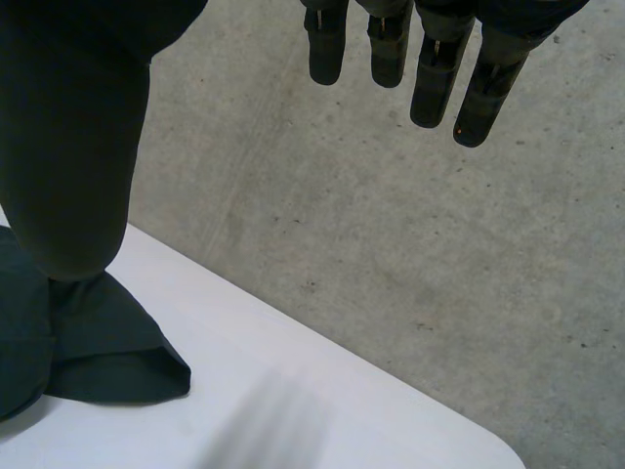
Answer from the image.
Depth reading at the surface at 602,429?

approximately 619 mm

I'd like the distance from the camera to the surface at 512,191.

approximately 602 mm

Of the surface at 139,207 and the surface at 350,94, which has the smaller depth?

the surface at 350,94

